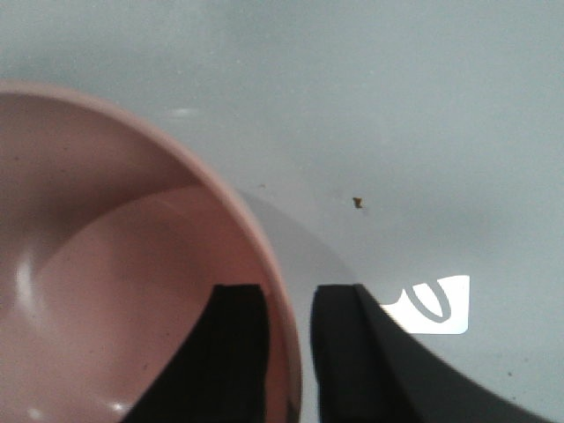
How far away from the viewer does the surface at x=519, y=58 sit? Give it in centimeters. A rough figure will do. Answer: 14 centimeters
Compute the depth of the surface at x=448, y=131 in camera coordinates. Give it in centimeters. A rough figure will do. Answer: 15 centimeters
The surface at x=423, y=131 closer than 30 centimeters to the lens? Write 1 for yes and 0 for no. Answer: 1
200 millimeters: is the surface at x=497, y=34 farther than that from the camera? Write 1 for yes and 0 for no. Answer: 0
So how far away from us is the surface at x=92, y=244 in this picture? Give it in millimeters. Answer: 159 millimeters
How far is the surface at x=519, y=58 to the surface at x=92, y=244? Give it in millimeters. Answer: 161 millimeters
